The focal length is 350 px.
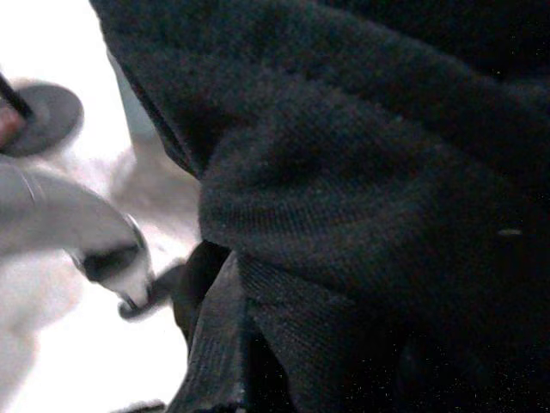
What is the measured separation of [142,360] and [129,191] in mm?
403

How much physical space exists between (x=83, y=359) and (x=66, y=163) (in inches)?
19.70

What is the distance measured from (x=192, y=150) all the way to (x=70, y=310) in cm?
86.7

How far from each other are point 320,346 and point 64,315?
88.1 centimetres

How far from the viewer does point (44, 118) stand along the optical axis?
964 millimetres

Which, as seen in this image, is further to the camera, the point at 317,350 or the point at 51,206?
the point at 51,206

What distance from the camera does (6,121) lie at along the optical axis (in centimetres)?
92.1

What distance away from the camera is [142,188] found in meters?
0.89

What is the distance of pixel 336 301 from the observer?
2.09 inches

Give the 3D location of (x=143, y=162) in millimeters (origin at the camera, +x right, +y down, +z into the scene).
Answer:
(-350, -109, 927)

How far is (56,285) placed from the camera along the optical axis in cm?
79.0

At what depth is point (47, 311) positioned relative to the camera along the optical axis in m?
0.77

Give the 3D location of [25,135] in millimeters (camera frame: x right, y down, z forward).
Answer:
(-673, -182, 934)

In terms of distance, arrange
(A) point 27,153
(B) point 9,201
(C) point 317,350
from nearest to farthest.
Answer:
(C) point 317,350
(B) point 9,201
(A) point 27,153

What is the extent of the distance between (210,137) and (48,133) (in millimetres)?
1086

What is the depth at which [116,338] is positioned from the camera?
0.74 metres

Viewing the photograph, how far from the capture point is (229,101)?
2.17 inches

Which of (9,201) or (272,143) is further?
(9,201)

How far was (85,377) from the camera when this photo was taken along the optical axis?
0.70 meters

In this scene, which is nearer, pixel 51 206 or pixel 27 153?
pixel 51 206

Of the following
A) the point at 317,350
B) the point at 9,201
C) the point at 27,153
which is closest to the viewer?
the point at 317,350

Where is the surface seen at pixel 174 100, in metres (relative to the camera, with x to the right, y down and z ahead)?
(-0.017, -0.017, 0.058)
